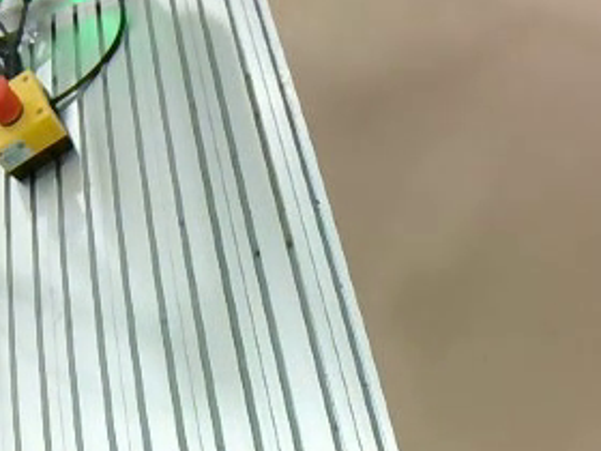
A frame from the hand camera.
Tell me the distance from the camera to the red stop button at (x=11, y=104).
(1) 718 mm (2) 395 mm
1

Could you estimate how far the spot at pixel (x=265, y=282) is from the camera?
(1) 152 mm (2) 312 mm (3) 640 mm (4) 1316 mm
3

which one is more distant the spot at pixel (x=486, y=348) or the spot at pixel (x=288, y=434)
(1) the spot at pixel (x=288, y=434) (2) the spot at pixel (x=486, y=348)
1

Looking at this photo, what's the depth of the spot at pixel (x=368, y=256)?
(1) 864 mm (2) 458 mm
2

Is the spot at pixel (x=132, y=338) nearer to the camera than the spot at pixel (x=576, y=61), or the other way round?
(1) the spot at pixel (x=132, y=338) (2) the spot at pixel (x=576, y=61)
2

